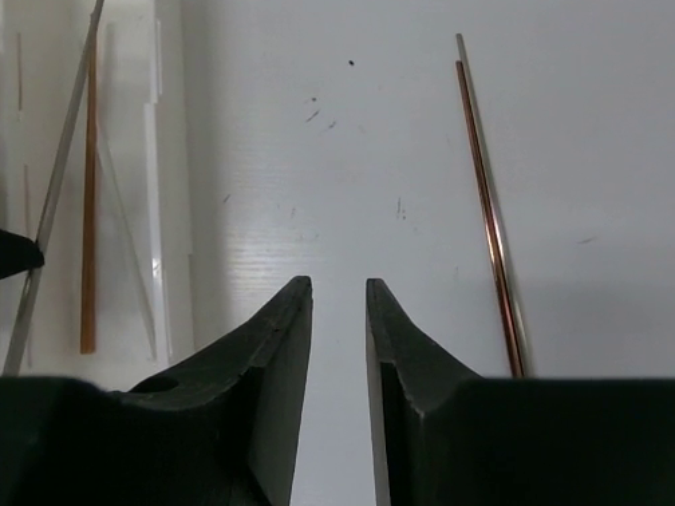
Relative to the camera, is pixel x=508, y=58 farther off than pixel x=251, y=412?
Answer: Yes.
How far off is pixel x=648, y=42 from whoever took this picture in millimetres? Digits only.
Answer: 334
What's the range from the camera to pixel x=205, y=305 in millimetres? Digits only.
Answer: 355
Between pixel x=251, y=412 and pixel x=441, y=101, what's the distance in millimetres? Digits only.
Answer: 303
